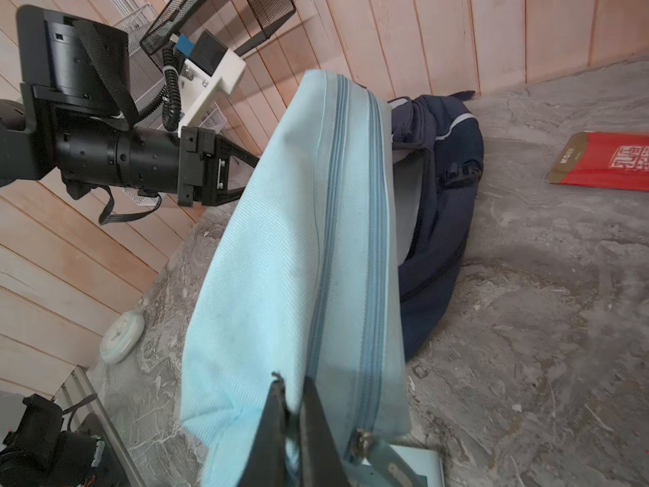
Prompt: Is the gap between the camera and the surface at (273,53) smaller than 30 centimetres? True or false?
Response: False

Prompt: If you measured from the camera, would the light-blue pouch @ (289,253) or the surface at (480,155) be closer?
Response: The light-blue pouch @ (289,253)

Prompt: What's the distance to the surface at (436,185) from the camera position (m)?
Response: Approx. 0.376 metres

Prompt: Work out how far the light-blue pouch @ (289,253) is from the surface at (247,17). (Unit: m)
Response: Approx. 0.703 metres

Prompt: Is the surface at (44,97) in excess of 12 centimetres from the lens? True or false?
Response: True

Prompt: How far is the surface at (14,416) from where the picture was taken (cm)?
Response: Approx. 29.7 centimetres

